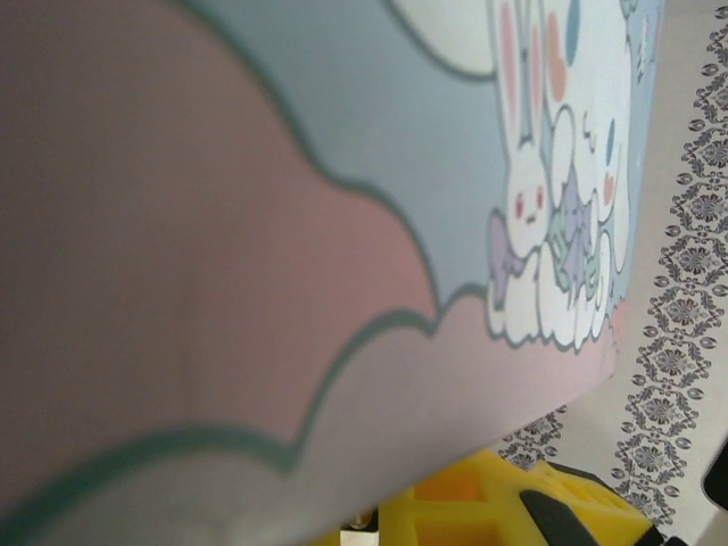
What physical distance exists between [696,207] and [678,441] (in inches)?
10.62

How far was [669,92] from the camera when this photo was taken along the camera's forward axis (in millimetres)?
508

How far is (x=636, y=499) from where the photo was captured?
0.531 metres

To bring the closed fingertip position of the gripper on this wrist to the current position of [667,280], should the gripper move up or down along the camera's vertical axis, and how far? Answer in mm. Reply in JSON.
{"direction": "up", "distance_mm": 30}

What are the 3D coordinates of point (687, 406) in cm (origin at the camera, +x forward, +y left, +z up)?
(50.7, -38.0, -14.9)

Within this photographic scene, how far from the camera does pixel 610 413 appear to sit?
54.3 centimetres

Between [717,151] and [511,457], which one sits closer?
[717,151]

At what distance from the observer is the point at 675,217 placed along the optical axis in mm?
509

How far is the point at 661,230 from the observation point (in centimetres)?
51.5

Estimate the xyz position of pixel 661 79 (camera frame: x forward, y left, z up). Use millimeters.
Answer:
(511, -353, 229)

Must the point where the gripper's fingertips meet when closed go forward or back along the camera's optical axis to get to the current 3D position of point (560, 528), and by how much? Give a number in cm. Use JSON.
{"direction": "back", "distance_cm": 3.8}

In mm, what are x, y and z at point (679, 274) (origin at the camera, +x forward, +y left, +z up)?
(508, -371, 2)

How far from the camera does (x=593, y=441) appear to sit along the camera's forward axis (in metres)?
0.552

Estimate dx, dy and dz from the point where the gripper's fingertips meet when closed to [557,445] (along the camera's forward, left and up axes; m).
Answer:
(0.477, -0.258, -0.182)

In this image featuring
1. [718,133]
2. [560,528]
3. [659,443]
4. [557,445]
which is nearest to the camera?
[560,528]

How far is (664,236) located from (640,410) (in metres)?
0.208

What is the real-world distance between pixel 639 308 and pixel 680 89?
0.254 m

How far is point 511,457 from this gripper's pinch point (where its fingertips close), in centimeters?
58.2

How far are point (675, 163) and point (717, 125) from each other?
0.053 m

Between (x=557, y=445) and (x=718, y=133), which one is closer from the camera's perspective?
(x=718, y=133)

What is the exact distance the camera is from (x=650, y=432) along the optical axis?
1.720 ft

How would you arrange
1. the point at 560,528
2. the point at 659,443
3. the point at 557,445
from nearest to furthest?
the point at 560,528 < the point at 659,443 < the point at 557,445

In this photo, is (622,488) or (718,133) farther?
(622,488)

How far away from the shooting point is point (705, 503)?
1.644ft

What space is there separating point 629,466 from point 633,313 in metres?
0.186

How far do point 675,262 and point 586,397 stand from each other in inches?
7.52

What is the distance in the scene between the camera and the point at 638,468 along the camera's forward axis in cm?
53.0
